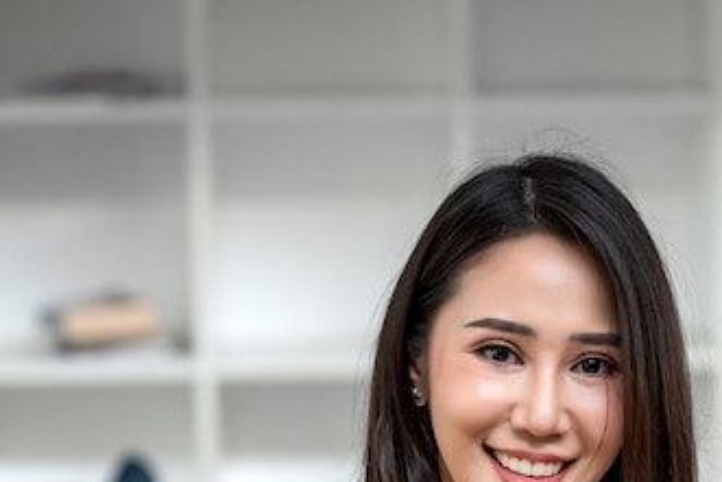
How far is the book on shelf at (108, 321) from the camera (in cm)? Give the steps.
Opposite edges: (47, 330), (159, 312)
True size ≈ 18.6 cm
Size in pixels = sqrt((159 - 47)^2 + (330 - 312)^2) = 113 px
Focal length ≈ 3870 px
Depth = focal length * true size / size in pixels = 3870 * 18.6 / 113 = 637.0 cm
